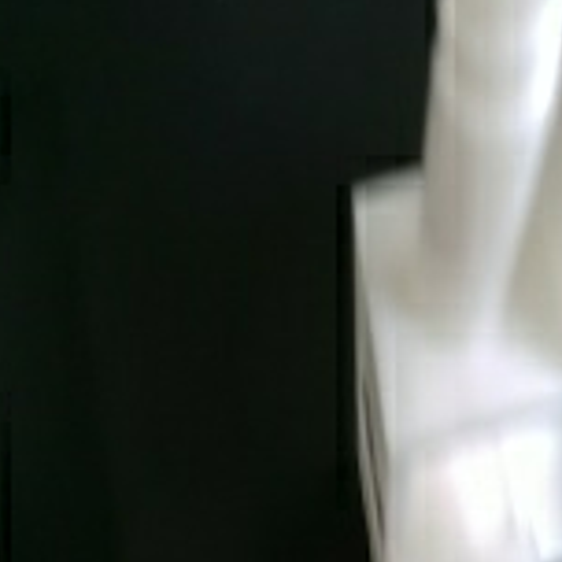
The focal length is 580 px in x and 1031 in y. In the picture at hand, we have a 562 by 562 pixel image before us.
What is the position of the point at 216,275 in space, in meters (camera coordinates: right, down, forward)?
(-0.021, -0.001, 0.187)

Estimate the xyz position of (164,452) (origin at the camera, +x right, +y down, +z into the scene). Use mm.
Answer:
(-34, 28, 171)

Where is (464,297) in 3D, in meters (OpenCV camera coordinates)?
(0.030, 0.002, 0.094)

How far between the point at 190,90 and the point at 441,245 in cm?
13.9

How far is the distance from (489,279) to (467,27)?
27mm

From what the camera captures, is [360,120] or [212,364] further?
[360,120]

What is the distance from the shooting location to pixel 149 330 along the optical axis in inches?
7.25

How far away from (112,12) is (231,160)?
0.066m

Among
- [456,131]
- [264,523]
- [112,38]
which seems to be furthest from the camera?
[112,38]

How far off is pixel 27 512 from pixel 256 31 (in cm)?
11.9

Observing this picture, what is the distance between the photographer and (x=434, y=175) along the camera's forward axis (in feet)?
0.286

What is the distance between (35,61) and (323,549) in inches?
6.05

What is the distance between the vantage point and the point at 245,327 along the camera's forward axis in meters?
0.180

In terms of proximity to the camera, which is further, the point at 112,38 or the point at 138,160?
the point at 112,38

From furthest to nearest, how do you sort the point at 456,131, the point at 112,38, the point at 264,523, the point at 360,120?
the point at 112,38
the point at 360,120
the point at 264,523
the point at 456,131

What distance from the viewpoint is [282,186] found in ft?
0.638

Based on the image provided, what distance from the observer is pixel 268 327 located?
0.179 metres

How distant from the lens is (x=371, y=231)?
0.112 meters

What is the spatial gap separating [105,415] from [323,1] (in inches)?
4.48

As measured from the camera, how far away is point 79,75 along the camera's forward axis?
0.223 meters

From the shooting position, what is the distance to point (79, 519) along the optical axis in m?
0.168

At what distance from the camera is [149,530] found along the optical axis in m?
0.164

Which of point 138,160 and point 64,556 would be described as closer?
point 64,556
